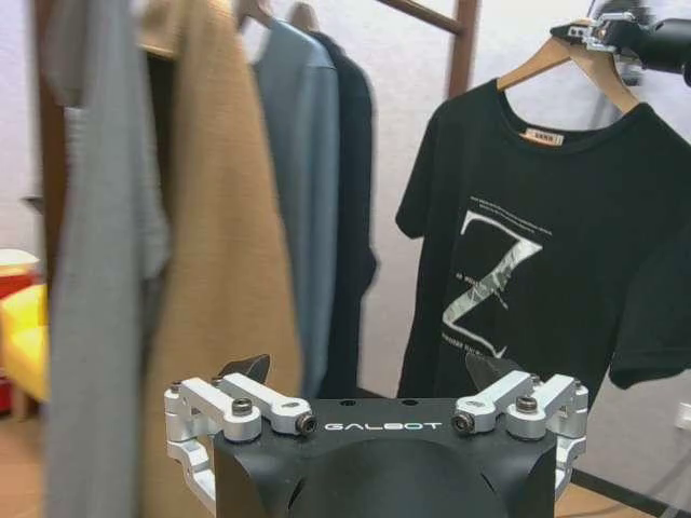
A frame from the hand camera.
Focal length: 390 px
(1) What's the straight distance from the surface at <689, 399> over to the surface at <408, 142>? Reply in plain English.
Solution: A straight line from the surface at <689, 399> to the surface at <408, 142> would be 119 cm long.
(2) Estimate the distance that separates the surface at <660, 471> and the surface at <664, 453>. Reply in plain English.
Solution: The surface at <660, 471> and the surface at <664, 453> sit about 6 cm from each other.
(3) Estimate the camera's range to the surface at <664, 453>. Reply in plain English.
Solution: The z-distance from the camera to the surface at <664, 453> is 119 cm.
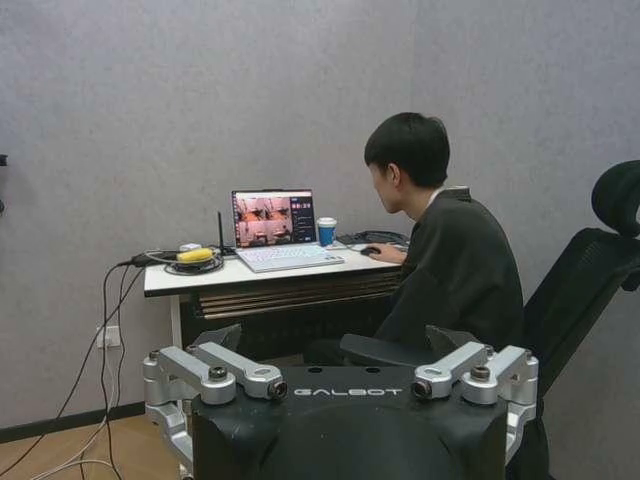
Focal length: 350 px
(4) What's the straight distance from the surface at <345, 183> over to the surface at <36, 250>? Reply in plain English.
Solution: A straight line from the surface at <345, 183> to the surface at <36, 250> would be 122 cm long.
(5) Estimate the distance that separates the surface at <69, 202> and the surface at <149, 258>. Reply in plain English.
Solution: The surface at <69, 202> and the surface at <149, 258> sit about 38 cm from each other.
(6) Estimate the camera's range to the surface at <69, 202>. Reply in plain English.
Solution: The z-distance from the camera to the surface at <69, 202> is 123 cm.
